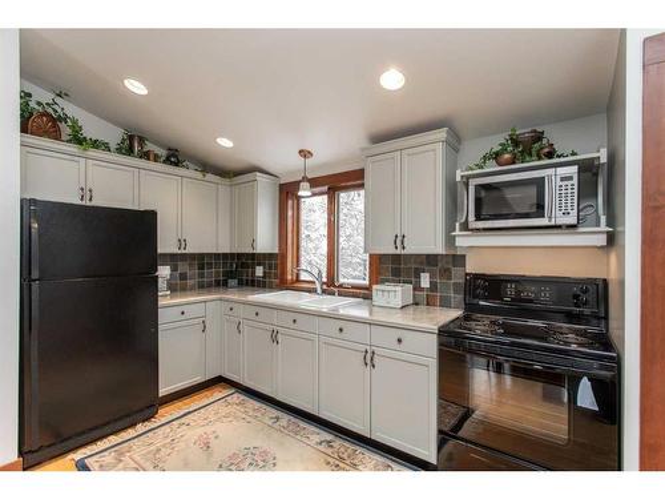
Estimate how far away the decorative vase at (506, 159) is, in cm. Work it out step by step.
Endpoints: (495, 161), (514, 157)
Real size ≈ 12.2 cm
Apparent size = √((514 − 495)² + (161 − 157)²) = 19 px
Focal length ≈ 320 px
Depth = focal length × real size / apparent size = 320 × 12.2 / 19 = 205.5 cm
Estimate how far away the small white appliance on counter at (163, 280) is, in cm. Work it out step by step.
Endpoints: (163, 265), (163, 295)
Real size ≈ 28.5 cm
Apparent size = 295 − 265 = 30 px
Depth = focal length × real size / apparent size = 320 × 28.5 / 30 = 304.0 cm
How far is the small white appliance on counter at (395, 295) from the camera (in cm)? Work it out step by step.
Endpoints: (372, 295), (413, 296)
Real size ≈ 32.0 cm
Apparent size = √((413 − 372)² + (296 − 295)²) = 41 px
Depth = focal length × real size / apparent size = 320 × 32.0 / 41 = 249.8 cm
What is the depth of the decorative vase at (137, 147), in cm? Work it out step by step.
Endpoints: (137, 134), (137, 157)
Real size ≈ 20.5 cm
Apparent size = 157 − 134 = 23 px
Depth = focal length × real size / apparent size = 320 × 20.5 / 23 = 285.2 cm
